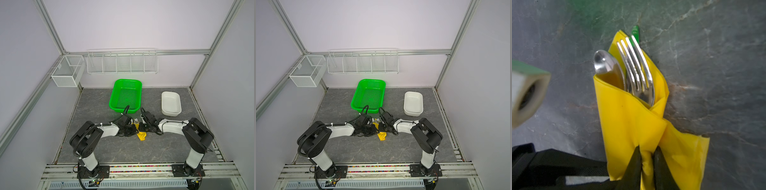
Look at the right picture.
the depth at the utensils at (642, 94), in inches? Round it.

Depth: 4in.

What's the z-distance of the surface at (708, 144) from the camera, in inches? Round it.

Depth: 3in.

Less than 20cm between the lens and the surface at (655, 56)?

Yes

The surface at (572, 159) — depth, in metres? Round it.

The depth is 0.10m.

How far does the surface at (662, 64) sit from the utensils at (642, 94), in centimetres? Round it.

3cm

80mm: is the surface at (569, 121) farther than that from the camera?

Yes

